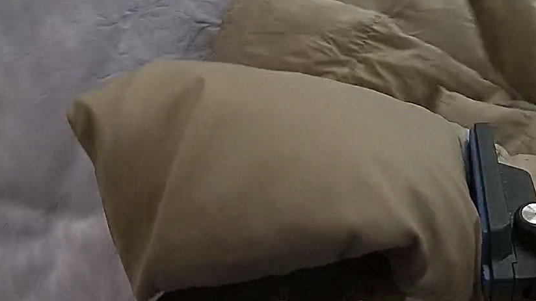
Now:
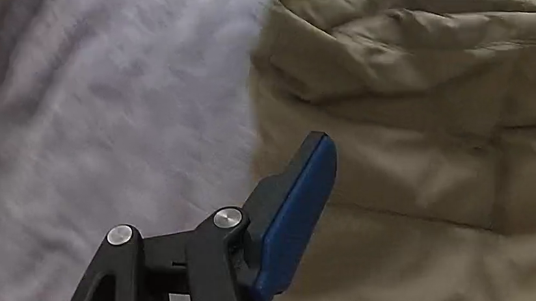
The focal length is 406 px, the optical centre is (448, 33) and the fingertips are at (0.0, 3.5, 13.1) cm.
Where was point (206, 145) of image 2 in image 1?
[146, 2]
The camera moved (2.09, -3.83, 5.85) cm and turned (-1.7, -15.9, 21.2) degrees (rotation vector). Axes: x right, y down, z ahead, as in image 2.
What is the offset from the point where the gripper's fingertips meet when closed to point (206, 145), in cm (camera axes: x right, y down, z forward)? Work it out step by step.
Match in image 1: (146, 2)
Lens distortion: too large to triangulate
Depth by eye: about 24.1 cm
Right of the camera: about -17.1 cm
Down from the camera: about 7.9 cm
From the fingertips = (right, down, depth) - fingertips = (-17.1, 7.9, 24.1) - (0.0, 3.5, 13.1) = (-17.1, 4.4, 11.0) cm
Would closing now pinch that exact spot? no
